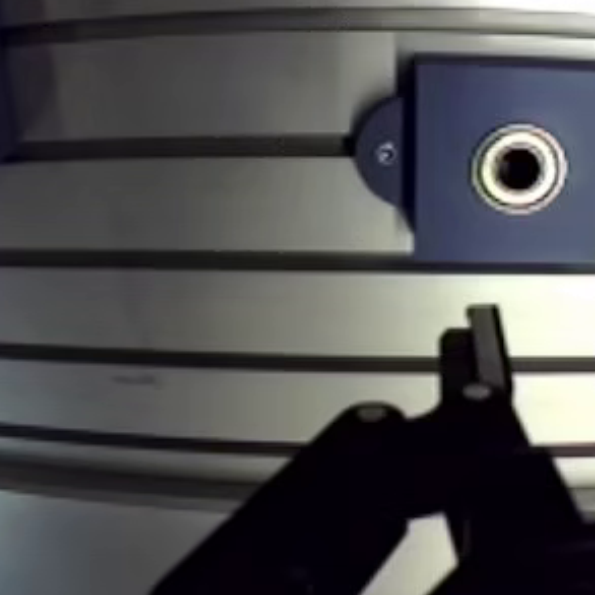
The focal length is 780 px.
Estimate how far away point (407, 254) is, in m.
0.326
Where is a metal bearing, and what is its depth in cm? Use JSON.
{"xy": [520, 165], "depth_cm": 28.1}
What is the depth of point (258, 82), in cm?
28.9
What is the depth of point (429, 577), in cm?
39.2
